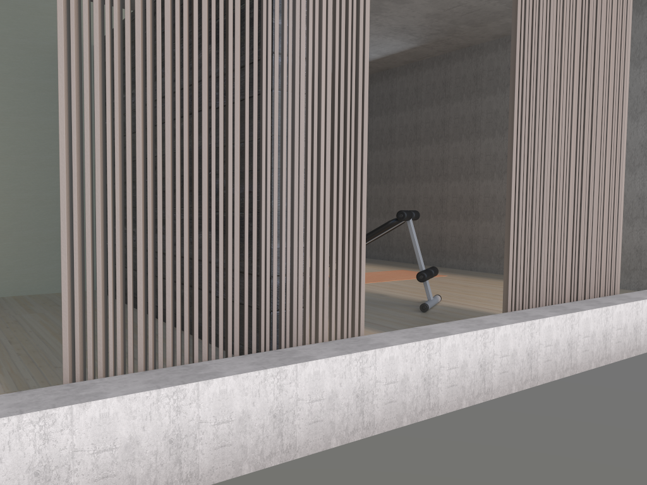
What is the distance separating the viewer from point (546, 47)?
2832mm

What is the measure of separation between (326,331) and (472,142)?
211 inches

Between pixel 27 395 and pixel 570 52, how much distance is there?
2.91 meters

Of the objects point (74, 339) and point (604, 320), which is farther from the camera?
point (604, 320)

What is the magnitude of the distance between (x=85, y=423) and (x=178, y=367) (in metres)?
0.36

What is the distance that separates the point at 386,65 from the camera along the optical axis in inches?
310

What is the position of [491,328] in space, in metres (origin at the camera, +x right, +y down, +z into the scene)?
(0.71, 0.36, 2.36)

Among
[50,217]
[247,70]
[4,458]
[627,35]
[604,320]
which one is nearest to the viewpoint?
[4,458]

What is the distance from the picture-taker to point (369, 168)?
848 cm

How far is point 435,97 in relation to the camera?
24.2 ft

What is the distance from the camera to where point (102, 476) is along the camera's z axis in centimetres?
144

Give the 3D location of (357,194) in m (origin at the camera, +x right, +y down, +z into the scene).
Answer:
(0.13, -0.18, 2.16)

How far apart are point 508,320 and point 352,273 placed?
32.0 inches

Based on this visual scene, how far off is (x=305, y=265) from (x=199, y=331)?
54.2 inches

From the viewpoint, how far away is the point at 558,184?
117 inches

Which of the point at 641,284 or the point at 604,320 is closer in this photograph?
the point at 604,320

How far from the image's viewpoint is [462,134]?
23.1 feet

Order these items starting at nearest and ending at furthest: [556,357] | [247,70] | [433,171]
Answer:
[247,70] → [556,357] → [433,171]

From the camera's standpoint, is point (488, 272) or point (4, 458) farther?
point (488, 272)

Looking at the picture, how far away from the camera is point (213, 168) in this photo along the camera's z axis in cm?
180

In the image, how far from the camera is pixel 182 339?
319 centimetres

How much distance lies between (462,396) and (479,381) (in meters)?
0.11

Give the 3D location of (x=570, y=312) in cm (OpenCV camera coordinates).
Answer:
(120, 34, 273)
